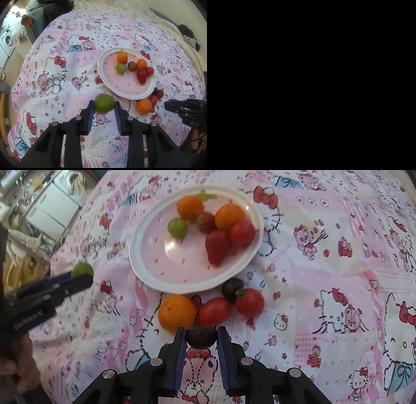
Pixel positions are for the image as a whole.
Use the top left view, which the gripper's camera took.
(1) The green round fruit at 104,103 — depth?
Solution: about 10.4 centimetres
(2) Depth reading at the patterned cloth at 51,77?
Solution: about 19.3 centimetres
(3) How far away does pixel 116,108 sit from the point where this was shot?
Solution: about 10.0 centimetres
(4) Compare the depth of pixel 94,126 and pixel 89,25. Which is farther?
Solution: pixel 89,25
